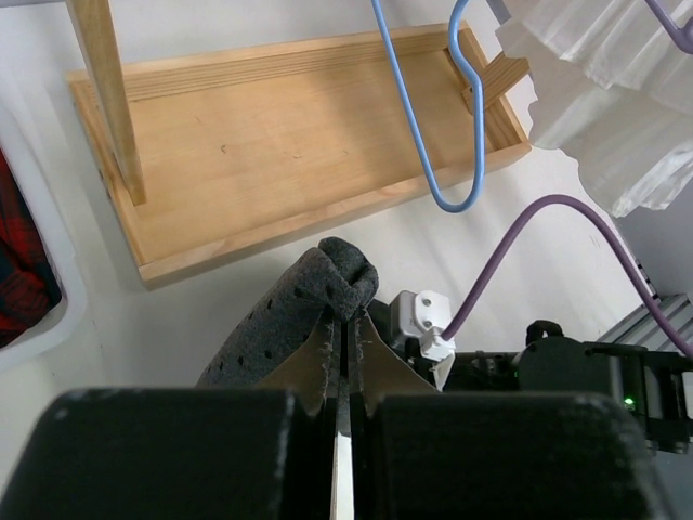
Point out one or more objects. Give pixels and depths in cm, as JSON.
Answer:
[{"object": "dark dotted grey skirt", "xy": [265, 336], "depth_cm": 16.0}]

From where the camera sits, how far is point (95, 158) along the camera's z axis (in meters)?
0.466

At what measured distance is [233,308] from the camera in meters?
0.474

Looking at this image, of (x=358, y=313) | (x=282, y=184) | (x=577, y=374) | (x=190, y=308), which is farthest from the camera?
(x=282, y=184)

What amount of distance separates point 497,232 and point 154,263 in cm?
47.6

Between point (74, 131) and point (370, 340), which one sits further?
point (74, 131)

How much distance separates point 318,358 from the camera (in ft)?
0.306

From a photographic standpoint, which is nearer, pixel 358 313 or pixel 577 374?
pixel 358 313

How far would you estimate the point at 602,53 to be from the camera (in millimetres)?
352

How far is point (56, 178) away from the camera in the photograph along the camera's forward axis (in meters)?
0.447

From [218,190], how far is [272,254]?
99 mm

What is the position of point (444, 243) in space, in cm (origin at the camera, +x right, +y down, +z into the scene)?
(14.0, -2.6, 59.8)

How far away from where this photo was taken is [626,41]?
355 mm

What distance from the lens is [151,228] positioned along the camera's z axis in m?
0.463

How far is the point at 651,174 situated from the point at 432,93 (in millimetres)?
375

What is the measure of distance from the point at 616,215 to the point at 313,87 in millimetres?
409

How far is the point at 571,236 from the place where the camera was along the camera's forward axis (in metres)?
0.689

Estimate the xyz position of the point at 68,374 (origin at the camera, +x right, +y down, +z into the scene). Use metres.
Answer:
(-0.263, 0.107, 0.400)
